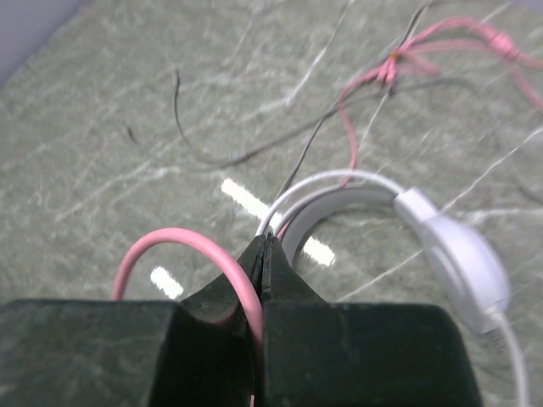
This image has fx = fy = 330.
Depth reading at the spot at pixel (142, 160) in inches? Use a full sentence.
The z-distance from the camera to the spot at pixel (142, 160) is 18.2 in.

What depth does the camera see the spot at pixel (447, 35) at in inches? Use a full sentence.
The spot at pixel (447, 35) has a depth from the camera of 16.7 in.

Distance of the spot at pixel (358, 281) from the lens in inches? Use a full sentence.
Judging by eye, the spot at pixel (358, 281) is 13.7 in from the camera.

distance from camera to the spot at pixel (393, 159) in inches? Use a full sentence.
The spot at pixel (393, 159) is at a depth of 15.1 in.

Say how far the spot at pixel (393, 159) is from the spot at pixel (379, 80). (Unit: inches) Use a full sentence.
As the crow flies, the spot at pixel (393, 159) to the spot at pixel (379, 80) is 4.3 in.

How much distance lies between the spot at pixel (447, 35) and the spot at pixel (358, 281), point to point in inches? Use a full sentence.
The direct distance between the spot at pixel (447, 35) and the spot at pixel (358, 281) works out to 13.2 in.

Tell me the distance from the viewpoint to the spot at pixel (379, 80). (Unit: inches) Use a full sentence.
From the viewpoint of this photo, the spot at pixel (379, 80) is 16.5 in away.

